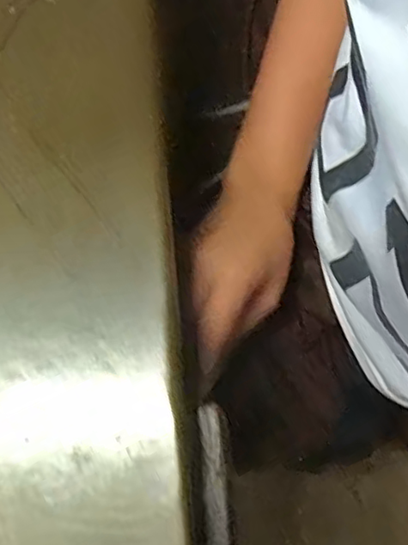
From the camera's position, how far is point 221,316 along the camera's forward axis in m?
0.353

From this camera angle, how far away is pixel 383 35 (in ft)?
0.790

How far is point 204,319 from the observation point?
0.351 metres

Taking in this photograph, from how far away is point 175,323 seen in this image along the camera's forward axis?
0.312 metres

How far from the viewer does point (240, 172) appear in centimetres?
39.9

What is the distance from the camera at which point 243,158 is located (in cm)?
40.0

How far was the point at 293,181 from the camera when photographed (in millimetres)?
399

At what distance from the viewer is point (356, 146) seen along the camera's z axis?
12.83 inches
